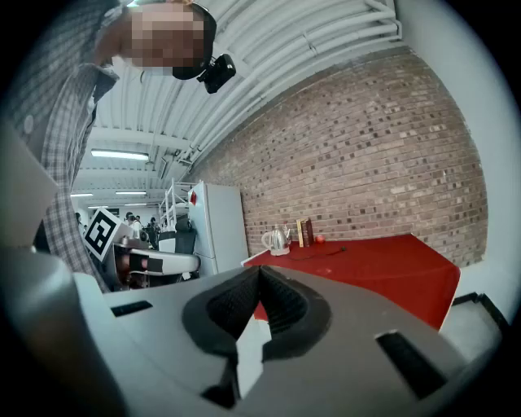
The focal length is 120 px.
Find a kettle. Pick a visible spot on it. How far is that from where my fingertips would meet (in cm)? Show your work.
Where the fingertips would meet: at (252, 264), depth ≈ 10.7 cm
Kettle: at (275, 241), depth ≈ 95.0 cm
Ahead = object depth − fingertip depth = 95.0 − 10.7 = 84.3 cm
Right of the fingertips ≈ 13.1 cm
Down from the fingertips ≈ 22.8 cm
Distance = √(ahead² + right² + down²) = √(84.3² + 13.1² + 22.8²) = 88.3 cm
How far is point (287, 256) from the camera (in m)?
0.847
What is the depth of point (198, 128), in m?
2.002
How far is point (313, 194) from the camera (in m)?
1.089
